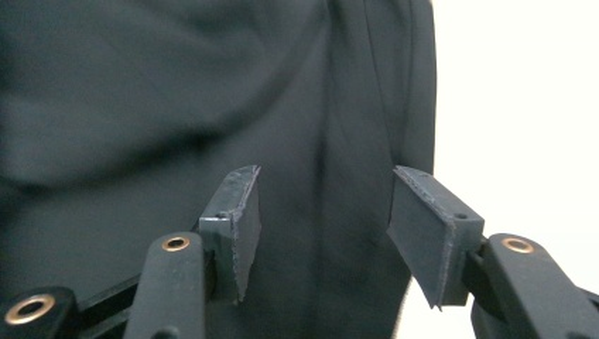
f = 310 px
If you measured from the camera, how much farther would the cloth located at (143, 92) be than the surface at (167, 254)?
12.7 cm
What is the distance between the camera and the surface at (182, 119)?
18.3 cm
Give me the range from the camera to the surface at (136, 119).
18.3 cm
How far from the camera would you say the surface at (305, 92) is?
19.2 cm
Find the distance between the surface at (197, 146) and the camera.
18.5 cm
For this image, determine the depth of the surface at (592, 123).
15.9 cm
